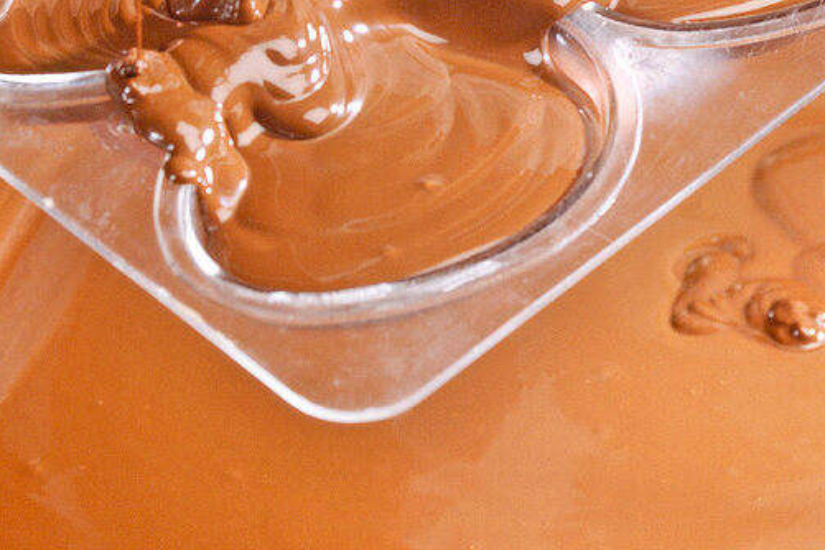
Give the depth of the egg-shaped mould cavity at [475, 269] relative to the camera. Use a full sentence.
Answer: The distance between the lens and the egg-shaped mould cavity at [475, 269] is 46 centimeters.
